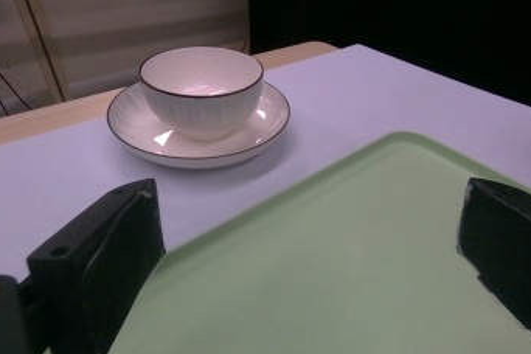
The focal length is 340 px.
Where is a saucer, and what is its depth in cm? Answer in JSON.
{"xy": [143, 132], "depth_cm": 34.0}
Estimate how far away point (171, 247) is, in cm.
24.5
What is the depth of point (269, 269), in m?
0.230
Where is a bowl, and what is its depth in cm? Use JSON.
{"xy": [201, 81], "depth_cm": 36.0}
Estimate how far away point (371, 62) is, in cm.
54.4
